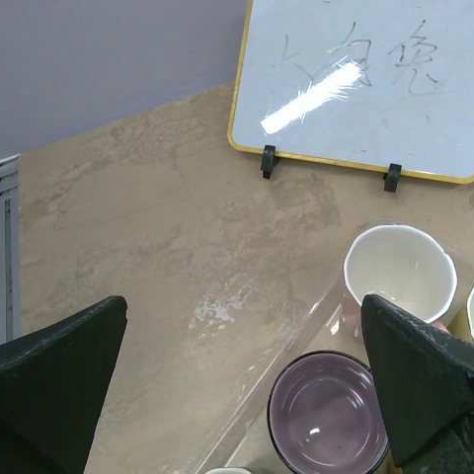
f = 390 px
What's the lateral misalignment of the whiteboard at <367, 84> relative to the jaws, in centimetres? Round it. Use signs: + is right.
+13
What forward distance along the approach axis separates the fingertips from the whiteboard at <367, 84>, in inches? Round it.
14
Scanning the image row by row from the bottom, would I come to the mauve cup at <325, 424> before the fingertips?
yes
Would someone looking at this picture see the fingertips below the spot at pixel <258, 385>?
no
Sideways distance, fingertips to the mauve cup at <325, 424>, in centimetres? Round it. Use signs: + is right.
+6
